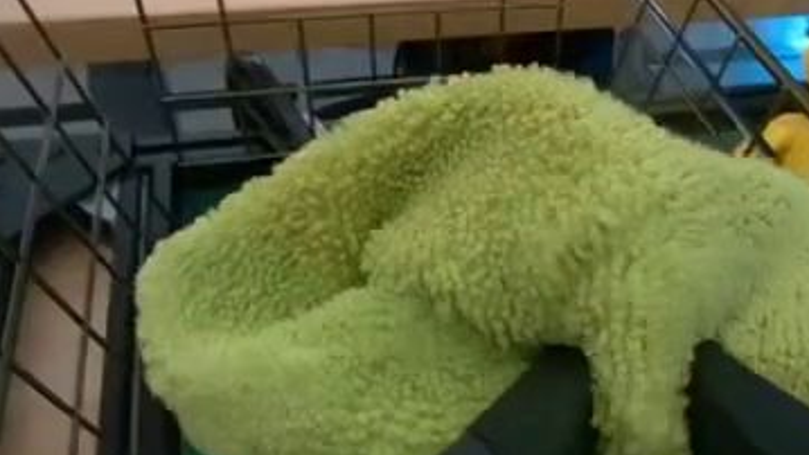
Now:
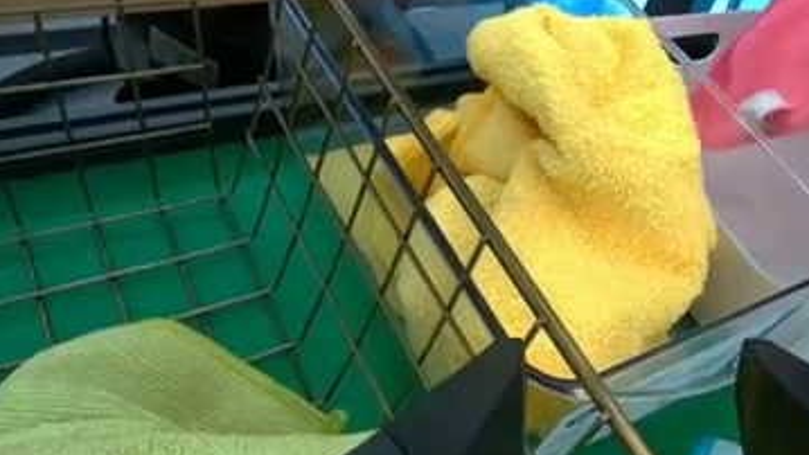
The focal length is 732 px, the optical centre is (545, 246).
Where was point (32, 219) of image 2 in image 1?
hidden
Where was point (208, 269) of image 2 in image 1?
hidden
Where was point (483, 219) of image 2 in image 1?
out of view
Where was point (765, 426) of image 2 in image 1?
on the gripper
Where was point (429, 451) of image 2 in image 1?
on the gripper
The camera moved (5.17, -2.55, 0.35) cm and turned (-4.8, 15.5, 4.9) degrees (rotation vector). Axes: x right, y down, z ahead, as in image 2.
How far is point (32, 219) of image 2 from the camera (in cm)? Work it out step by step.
In image 1: hidden, so can't triangulate
Estimated depth ≈ 29.7 cm
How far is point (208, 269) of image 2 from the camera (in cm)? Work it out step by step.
In image 1: hidden, so can't triangulate
Estimated depth ≈ 30.6 cm
